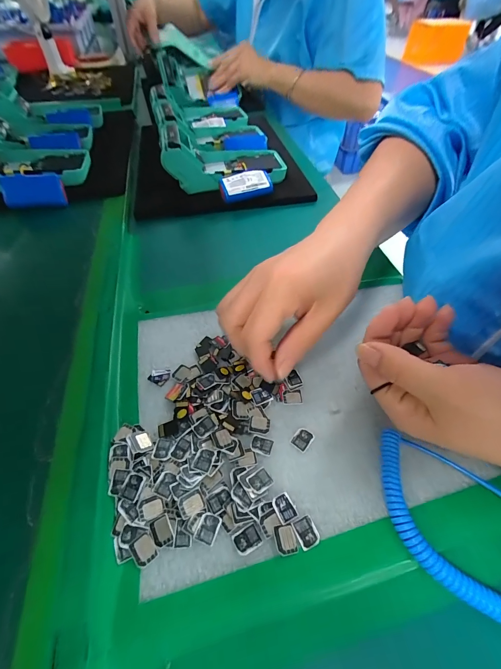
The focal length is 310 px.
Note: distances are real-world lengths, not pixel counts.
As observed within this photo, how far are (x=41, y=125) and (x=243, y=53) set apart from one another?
434 millimetres

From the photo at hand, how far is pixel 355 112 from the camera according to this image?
0.632 m

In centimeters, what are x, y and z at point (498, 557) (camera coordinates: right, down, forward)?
(14.0, 12.6, 17.4)

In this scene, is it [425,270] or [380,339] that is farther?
[425,270]

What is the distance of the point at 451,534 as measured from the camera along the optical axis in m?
0.179

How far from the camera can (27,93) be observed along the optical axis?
752mm

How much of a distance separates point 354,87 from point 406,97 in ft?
1.420

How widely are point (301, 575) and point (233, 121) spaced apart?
25.79 inches

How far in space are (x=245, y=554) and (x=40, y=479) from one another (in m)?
0.132

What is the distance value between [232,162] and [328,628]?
52.3 centimetres

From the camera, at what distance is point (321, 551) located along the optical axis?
0.173 m

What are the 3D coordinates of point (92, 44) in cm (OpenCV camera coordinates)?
(-62.0, -113.8, 120.9)

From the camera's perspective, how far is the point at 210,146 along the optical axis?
47.8 centimetres

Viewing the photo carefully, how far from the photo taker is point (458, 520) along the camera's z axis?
7.19 inches

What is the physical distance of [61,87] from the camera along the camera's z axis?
0.693 meters

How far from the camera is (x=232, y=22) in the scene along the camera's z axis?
0.827 metres

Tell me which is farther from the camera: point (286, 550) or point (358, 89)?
point (358, 89)

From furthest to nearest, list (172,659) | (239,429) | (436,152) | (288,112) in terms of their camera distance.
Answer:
(288,112), (436,152), (239,429), (172,659)

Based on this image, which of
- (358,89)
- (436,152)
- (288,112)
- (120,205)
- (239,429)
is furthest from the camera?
(288,112)

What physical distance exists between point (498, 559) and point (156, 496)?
198 millimetres

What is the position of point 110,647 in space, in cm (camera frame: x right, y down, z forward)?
(-6.7, 15.0, 14.7)

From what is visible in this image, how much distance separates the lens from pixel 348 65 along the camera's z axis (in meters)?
0.603

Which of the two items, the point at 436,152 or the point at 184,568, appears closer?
the point at 184,568
